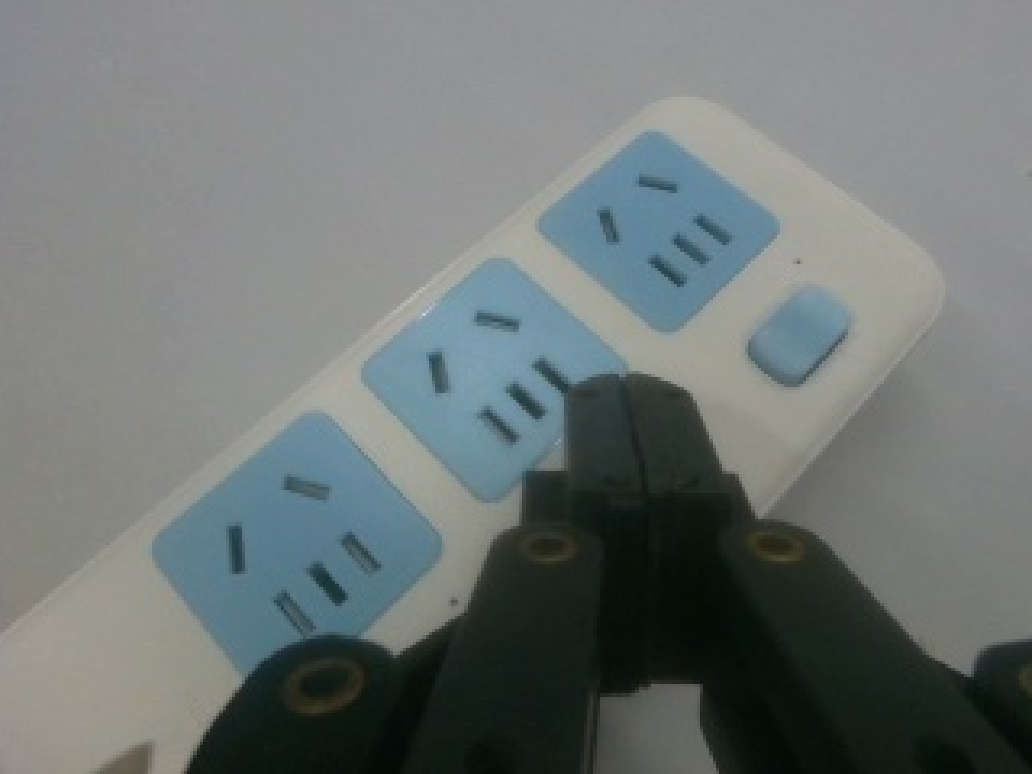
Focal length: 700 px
<question>Is the switch button seen at (x=798, y=333)'s pixel x-coordinate greater than half the image width?</question>
<answer>yes</answer>
<question>If the picture were reflected across its vertical centre line, is the switch button seen at (x=798, y=333) then to the right or left of the power strip?</question>
<answer>left</answer>
<question>If fog creeps into the image from the top edge, which of the power strip or the switch button seen at (x=798, y=333) is swallowed first?</question>
<answer>the switch button</answer>
